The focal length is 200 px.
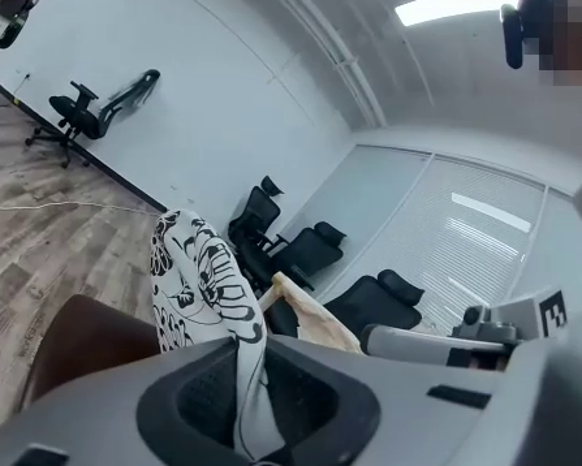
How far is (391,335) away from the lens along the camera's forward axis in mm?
136

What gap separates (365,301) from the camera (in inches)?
49.93

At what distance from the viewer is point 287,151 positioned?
2.37m

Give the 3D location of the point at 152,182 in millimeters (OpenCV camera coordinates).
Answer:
(-1466, -561, 1743)

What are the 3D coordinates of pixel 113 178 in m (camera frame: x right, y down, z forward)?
(-1.825, -0.594, 1.494)

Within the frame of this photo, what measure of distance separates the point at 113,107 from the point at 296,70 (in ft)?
6.76

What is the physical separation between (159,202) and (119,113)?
1.06 meters

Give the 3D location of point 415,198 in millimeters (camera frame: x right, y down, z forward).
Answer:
(1103, -295, 1648)

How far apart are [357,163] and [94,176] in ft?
9.36

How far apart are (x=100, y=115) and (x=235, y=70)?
56.64 inches

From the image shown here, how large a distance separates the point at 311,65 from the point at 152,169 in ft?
7.63

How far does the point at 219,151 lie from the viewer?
6.498ft

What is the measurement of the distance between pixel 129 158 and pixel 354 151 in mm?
2689

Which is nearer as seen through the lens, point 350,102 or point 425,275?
point 425,275

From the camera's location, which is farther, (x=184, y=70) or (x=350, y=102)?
(x=350, y=102)

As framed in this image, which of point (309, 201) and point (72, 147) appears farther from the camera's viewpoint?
point (309, 201)

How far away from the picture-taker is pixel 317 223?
2.22 meters

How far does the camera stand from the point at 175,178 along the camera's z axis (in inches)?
72.87

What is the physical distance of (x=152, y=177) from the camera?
1.72 metres

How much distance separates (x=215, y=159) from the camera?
1.99 metres

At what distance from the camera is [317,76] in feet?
7.17
